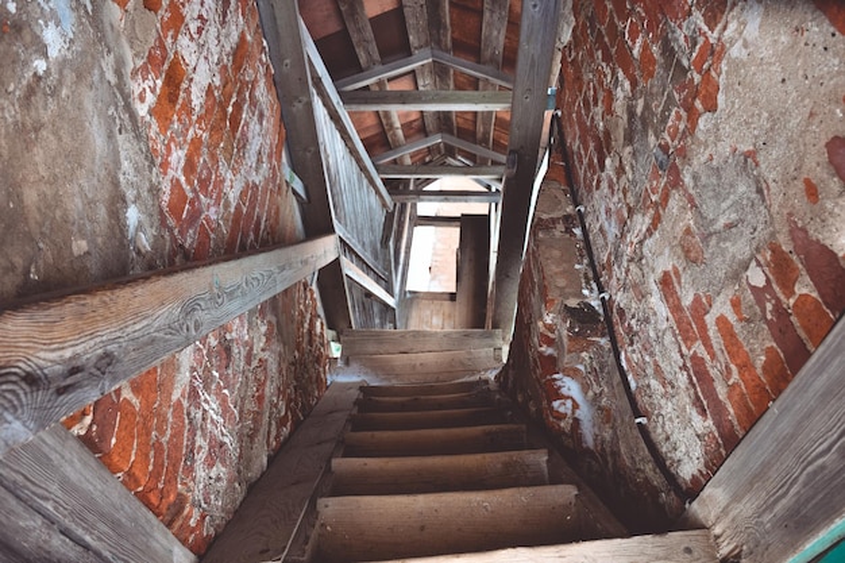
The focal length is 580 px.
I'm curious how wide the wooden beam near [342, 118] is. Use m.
0.09 m.
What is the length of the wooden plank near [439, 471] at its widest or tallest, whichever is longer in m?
0.75 m.
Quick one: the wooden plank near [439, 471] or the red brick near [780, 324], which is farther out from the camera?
The wooden plank.
